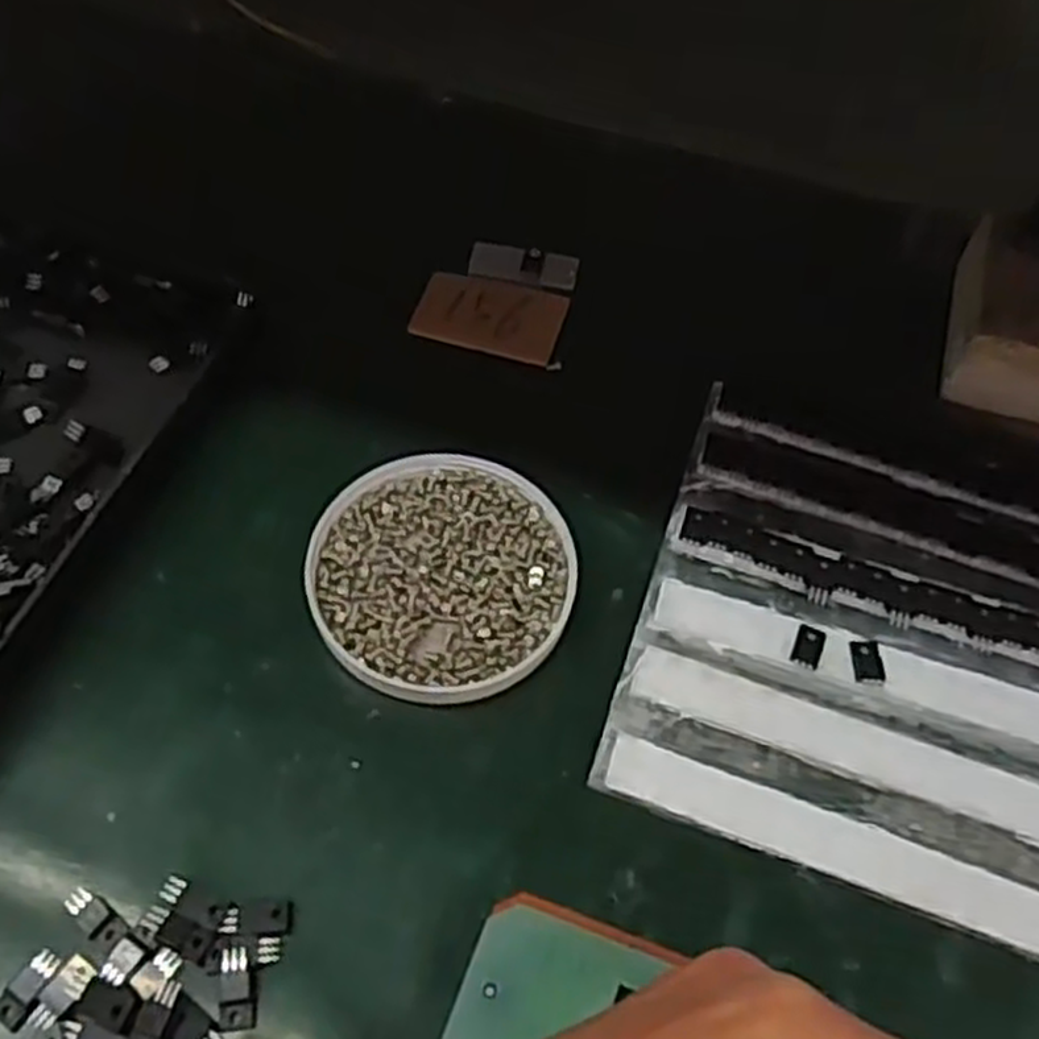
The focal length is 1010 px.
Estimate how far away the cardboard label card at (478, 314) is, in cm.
46.6
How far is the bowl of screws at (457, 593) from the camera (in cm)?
38.3
